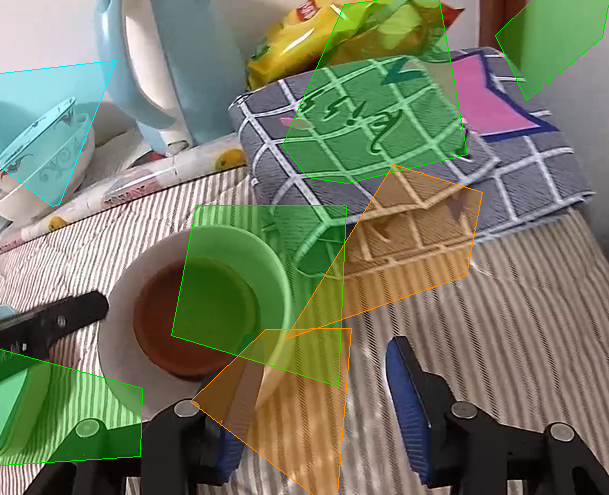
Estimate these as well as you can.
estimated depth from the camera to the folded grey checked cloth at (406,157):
24.0 centimeters
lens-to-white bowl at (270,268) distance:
18.2 centimeters
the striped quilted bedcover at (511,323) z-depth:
18.6 centimeters
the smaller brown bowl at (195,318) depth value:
18.4 centimeters
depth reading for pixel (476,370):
17.5 centimeters
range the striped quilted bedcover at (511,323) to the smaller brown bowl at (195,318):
19.4 centimeters
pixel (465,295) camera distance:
20.5 centimeters
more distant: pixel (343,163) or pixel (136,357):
Pixel (343,163)
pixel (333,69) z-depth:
26.2 centimeters
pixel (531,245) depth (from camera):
21.4 centimeters
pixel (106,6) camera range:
19.2 centimeters
